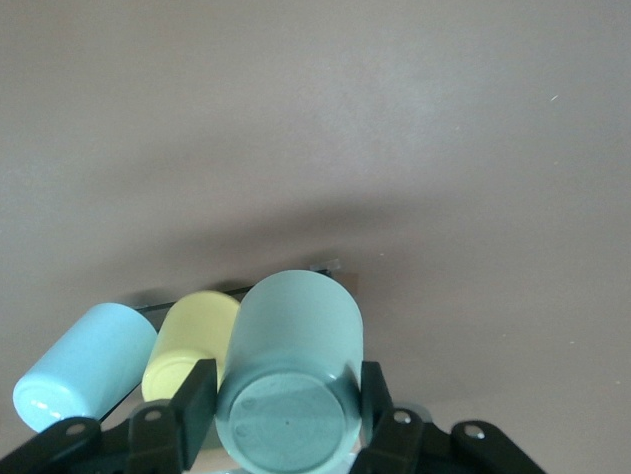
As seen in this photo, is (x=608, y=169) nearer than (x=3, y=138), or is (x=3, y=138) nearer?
(x=608, y=169)

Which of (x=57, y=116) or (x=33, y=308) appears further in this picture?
(x=33, y=308)

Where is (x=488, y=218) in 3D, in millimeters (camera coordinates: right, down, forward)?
(166, -18, 370)

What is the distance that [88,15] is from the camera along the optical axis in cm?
36.0

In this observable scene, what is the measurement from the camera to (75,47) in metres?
0.366

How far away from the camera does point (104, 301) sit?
0.415 m

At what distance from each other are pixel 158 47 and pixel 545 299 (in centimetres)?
44.6

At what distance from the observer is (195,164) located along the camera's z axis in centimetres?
38.0

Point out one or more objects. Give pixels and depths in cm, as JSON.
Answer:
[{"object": "light blue cup", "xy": [84, 363], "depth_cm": 27.2}, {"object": "green cup", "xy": [294, 378], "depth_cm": 13.3}, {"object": "yellow cup", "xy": [189, 348], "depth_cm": 26.1}]

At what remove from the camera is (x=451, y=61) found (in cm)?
34.6

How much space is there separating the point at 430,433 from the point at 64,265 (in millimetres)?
425

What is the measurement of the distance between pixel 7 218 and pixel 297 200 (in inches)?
12.12

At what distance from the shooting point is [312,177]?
0.374 m

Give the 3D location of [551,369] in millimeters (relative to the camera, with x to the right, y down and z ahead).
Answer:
(243, 137, 394)

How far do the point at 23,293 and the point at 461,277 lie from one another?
0.466 meters

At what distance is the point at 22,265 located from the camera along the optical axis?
0.413 meters

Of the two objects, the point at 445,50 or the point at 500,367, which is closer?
the point at 445,50

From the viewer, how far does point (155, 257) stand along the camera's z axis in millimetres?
401
